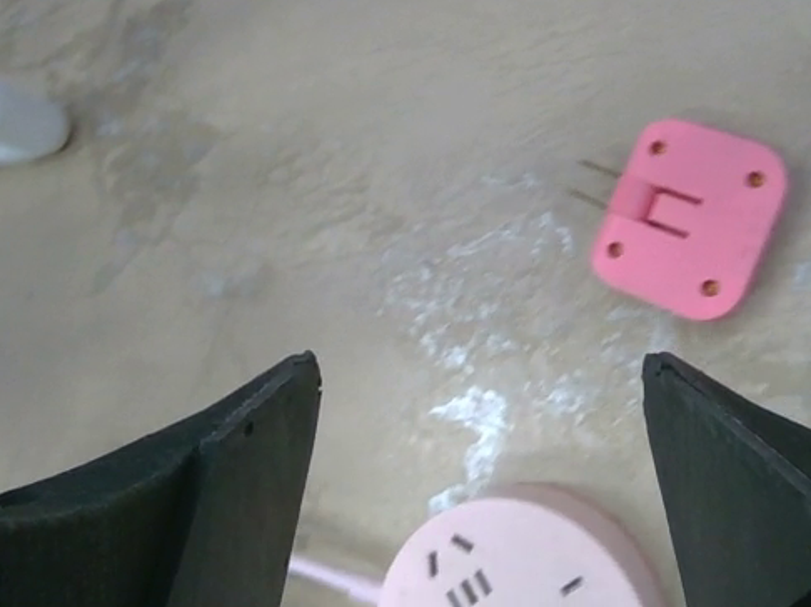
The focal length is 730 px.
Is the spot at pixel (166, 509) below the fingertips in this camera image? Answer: yes
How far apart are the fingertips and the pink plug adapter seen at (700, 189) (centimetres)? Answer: 13.4 cm
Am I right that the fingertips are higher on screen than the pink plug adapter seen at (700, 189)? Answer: no
